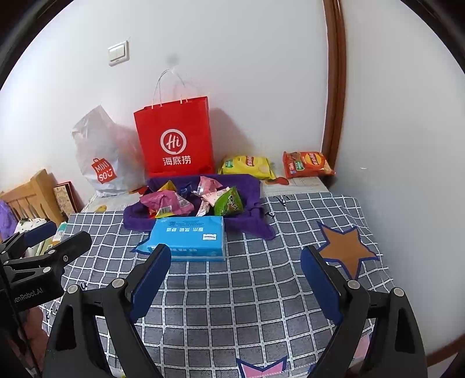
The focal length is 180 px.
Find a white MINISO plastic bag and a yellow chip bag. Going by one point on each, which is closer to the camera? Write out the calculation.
White MINISO plastic bag: pixel (101, 157), depth ≈ 45.2 cm
Yellow chip bag: pixel (247, 167), depth ≈ 59.9 cm
Comparison: 45.2 < 59.9
Answer: white MINISO plastic bag
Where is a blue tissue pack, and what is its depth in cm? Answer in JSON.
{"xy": [189, 237], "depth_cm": 33.6}
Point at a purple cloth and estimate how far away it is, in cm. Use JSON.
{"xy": [252, 192], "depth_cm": 49.8}
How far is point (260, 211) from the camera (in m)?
0.435
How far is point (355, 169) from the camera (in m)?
0.536
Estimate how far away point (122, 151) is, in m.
0.487
